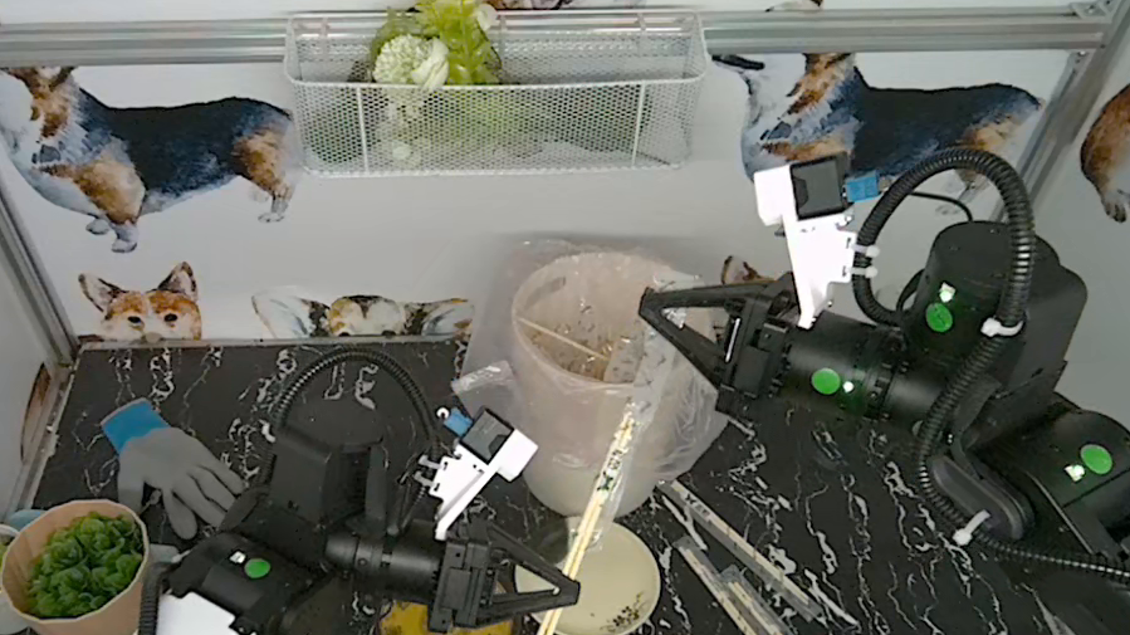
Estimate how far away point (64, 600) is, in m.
0.876
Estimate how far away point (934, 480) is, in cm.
47.9
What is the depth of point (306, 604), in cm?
57.1
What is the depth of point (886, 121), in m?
1.060
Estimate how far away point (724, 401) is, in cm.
54.5
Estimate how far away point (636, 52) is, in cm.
94.5
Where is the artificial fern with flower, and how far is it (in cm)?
(439, 74), 83.1 cm
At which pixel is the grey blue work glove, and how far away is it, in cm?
(148, 454), 113.7 cm
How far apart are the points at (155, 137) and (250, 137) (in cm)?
10.7
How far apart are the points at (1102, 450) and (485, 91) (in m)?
0.594
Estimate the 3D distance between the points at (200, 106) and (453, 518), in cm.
63.8
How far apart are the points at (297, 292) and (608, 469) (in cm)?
72.2
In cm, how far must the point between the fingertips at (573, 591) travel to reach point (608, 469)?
8.9
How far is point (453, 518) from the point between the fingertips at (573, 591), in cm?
10.4
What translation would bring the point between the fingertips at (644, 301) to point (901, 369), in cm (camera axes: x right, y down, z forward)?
12.4, 4.8, -9.1
